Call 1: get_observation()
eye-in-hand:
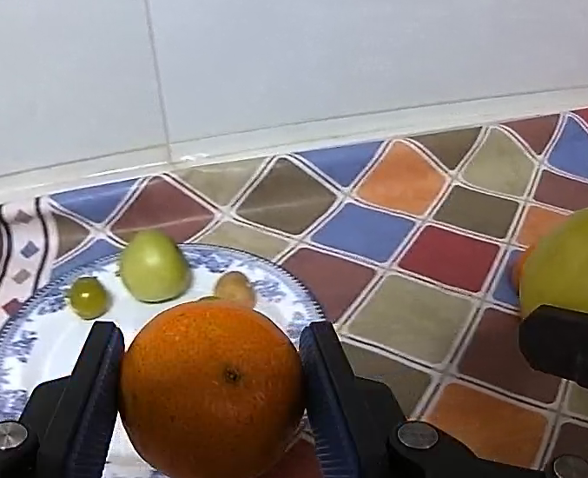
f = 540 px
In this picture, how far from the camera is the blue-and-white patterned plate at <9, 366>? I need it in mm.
approx. 299 millimetres
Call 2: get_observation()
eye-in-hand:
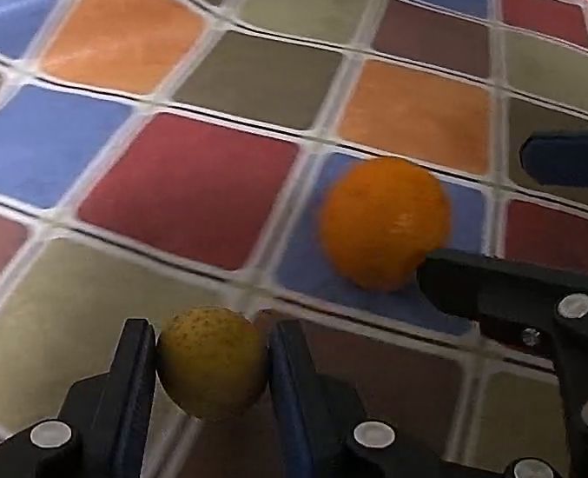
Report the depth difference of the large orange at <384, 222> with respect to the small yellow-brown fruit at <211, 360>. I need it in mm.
approx. 38 millimetres
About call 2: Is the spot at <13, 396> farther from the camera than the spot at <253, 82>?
no
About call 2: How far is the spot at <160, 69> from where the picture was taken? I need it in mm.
approx. 242 millimetres
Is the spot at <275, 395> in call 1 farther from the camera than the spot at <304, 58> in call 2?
no
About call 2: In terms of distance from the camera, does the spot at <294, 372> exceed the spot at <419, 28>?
no
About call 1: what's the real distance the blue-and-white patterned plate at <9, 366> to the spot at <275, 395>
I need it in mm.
approx. 266 millimetres
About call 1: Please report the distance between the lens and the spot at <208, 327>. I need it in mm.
approx. 107 millimetres
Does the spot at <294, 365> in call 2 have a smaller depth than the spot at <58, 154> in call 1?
yes
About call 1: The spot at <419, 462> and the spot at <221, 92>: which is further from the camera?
the spot at <221, 92>
